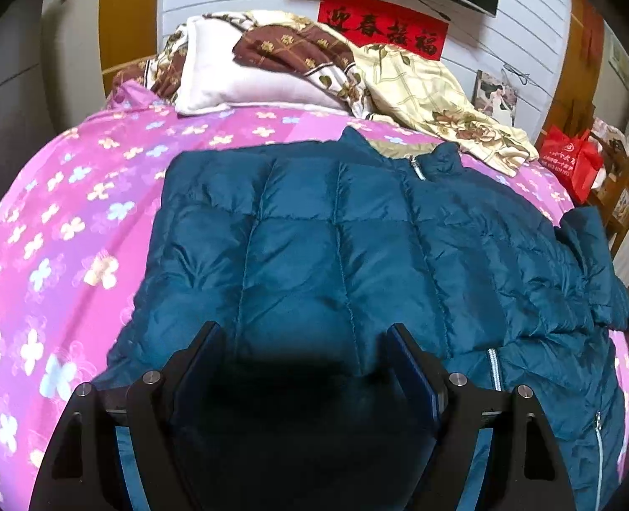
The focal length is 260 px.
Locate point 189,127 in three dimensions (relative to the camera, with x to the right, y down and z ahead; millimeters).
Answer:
(-223, -235, 390)

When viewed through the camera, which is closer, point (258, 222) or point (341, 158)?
point (258, 222)

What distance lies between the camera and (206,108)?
0.446m

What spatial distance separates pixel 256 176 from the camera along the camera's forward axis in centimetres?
20.5

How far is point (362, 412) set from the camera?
4.28 inches

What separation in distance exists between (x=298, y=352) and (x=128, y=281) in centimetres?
15.7

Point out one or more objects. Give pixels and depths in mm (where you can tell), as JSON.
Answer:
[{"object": "cream flowered quilt", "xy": [424, 94], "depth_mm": 658}, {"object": "pink flowered bed", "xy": [56, 241]}]

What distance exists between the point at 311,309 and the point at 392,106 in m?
0.574

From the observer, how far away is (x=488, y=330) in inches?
5.40

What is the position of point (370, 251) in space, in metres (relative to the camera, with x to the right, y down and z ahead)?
(0.036, -0.003, 0.165)

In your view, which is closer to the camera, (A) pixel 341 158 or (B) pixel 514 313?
(B) pixel 514 313

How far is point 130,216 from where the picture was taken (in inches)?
8.72

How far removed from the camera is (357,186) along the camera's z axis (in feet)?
0.693

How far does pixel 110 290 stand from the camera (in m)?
0.164

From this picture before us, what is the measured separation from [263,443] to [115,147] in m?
0.497

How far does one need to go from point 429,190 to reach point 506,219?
11.9cm

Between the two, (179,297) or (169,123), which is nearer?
(179,297)

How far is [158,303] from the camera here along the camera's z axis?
0.406 ft
